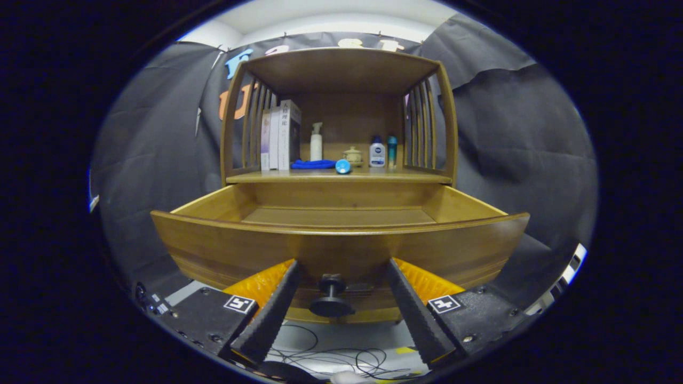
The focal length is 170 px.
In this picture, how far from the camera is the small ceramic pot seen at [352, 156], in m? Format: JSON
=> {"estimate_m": 0.586}
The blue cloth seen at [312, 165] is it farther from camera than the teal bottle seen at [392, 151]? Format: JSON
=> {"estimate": false}
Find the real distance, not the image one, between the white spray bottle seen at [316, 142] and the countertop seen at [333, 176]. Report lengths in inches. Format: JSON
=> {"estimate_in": 13.0}
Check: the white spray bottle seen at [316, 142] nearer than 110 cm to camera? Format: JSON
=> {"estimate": true}
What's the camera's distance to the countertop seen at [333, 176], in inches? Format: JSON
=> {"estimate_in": 13.2}
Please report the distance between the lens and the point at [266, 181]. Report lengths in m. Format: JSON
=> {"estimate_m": 0.328}
